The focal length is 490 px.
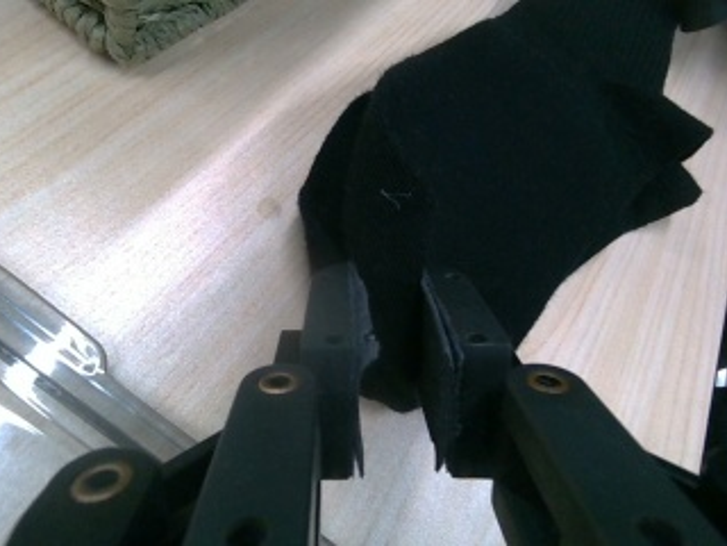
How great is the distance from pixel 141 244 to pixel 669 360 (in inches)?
6.66

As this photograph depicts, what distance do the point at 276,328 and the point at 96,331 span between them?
3.8cm

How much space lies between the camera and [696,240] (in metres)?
0.205

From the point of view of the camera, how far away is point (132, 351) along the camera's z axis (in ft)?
0.324

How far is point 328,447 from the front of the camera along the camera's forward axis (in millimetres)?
75

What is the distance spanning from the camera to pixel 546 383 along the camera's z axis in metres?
0.072

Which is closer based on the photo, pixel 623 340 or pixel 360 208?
pixel 360 208

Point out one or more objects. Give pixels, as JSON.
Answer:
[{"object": "sock", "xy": [525, 146]}]

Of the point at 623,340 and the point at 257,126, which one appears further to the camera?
the point at 623,340

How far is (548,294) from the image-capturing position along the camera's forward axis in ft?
0.475

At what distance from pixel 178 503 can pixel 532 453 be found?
0.045 metres

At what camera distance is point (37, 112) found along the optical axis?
10.7cm

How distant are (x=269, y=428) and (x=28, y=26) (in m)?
0.116

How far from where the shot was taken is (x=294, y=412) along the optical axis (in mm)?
63

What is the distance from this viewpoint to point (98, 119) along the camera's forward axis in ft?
0.369

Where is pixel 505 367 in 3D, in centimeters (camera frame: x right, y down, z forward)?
(2.0, 1.4, 7.3)

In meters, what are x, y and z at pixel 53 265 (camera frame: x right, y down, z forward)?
(-0.064, -0.002, 0.098)

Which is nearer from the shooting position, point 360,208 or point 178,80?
point 360,208
